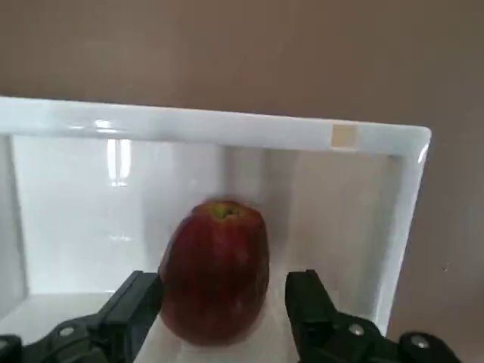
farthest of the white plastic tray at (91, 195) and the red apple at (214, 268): The white plastic tray
